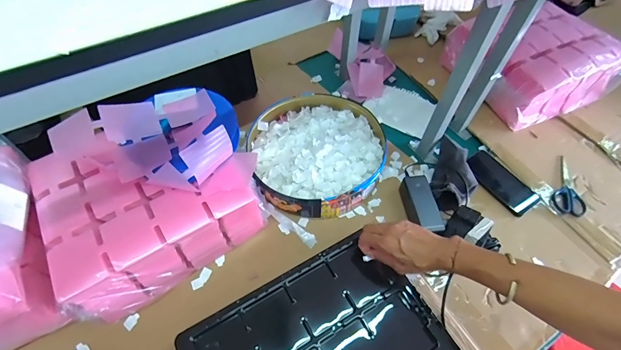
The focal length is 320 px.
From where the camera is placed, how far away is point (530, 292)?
1.282 ft

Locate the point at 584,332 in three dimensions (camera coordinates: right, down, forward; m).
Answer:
(0.299, 0.171, 0.353)

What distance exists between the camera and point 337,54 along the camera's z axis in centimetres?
92.1

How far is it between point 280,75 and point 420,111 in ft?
1.32

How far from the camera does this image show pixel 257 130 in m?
0.75

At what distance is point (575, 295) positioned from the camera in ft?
1.18

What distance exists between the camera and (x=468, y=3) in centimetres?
38.0

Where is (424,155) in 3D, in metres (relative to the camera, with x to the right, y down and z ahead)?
(0.276, -0.046, 0.785)

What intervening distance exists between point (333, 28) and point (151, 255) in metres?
0.71

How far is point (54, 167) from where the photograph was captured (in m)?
0.58

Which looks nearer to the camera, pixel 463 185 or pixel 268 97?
pixel 463 185

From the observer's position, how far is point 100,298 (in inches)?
19.76

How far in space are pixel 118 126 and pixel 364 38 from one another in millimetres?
729

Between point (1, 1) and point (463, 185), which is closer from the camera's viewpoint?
point (1, 1)

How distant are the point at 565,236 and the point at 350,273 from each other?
0.46 metres

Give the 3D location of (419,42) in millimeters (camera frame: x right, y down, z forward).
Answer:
(342, -415, 1018)

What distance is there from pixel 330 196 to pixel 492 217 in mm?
360

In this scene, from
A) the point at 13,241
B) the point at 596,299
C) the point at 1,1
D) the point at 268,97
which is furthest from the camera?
the point at 268,97

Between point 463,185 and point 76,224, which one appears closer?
point 76,224

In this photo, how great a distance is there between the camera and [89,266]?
486 mm

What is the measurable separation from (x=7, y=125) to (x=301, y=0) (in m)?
0.68

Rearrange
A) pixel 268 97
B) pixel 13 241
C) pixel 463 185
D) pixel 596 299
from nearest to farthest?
pixel 596 299 → pixel 13 241 → pixel 463 185 → pixel 268 97

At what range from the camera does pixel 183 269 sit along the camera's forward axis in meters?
0.59
